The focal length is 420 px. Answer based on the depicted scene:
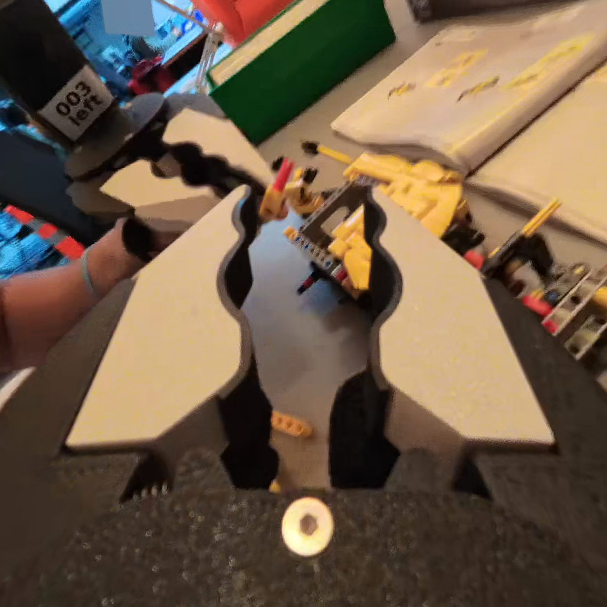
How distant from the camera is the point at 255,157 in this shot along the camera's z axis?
182 millimetres

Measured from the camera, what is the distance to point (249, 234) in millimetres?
127

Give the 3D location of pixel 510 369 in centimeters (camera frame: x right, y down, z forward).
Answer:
(3.6, 1.0, 7.5)

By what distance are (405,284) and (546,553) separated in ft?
0.17

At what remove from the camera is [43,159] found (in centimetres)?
130.5

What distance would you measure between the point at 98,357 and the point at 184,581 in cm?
4.2

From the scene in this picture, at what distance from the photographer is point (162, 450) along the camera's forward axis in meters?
0.07

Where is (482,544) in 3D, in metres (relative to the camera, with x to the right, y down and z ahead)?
(0.020, 0.026, 0.053)

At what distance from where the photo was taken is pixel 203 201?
0.574 feet

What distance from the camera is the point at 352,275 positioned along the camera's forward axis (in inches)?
8.00

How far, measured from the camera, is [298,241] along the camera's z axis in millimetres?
297

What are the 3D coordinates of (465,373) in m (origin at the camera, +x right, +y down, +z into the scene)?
(0.028, 0.011, 0.075)

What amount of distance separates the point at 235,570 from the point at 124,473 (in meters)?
0.02

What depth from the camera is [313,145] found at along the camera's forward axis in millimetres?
472

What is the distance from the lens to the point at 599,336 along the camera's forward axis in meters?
0.17

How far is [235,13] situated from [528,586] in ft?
3.88
